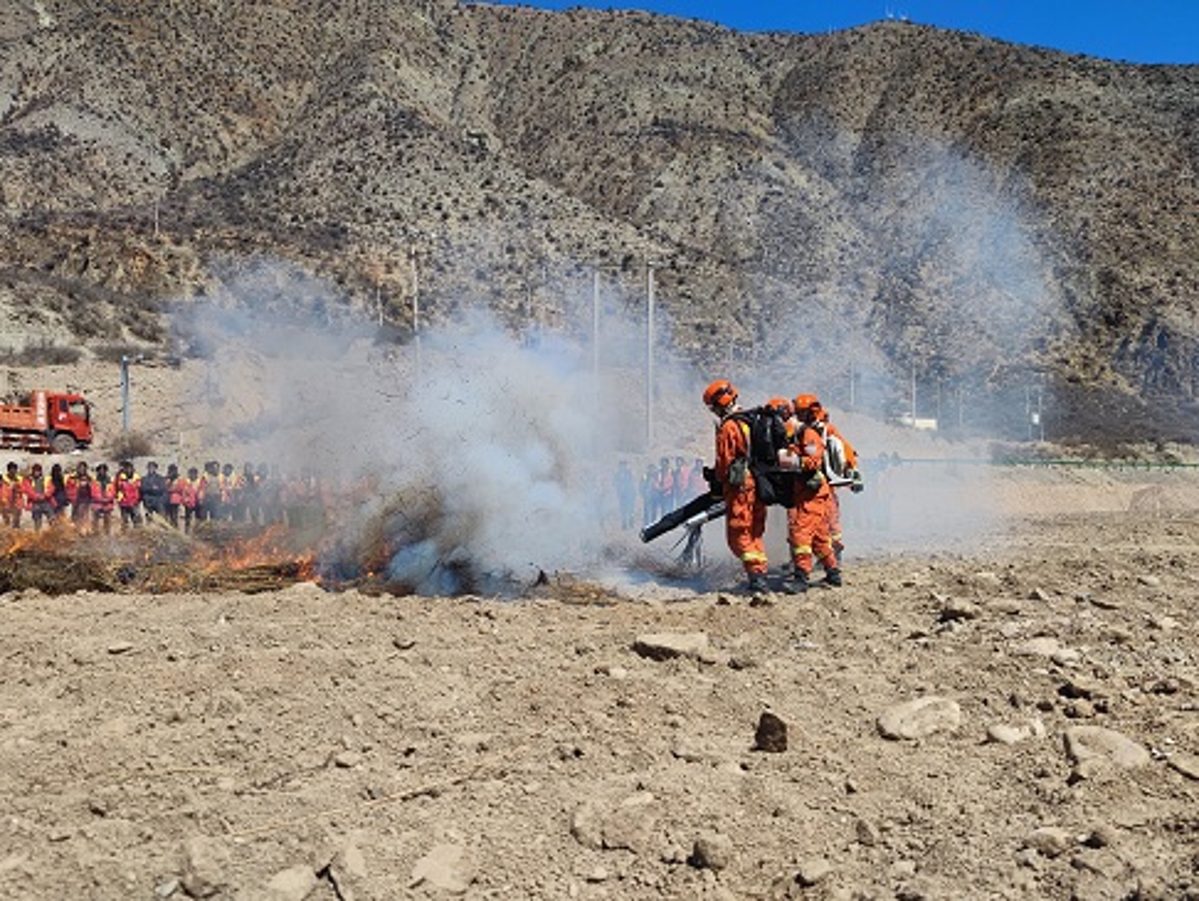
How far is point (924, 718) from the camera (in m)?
4.453
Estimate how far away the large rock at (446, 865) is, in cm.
349.0
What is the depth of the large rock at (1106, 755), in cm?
398.0
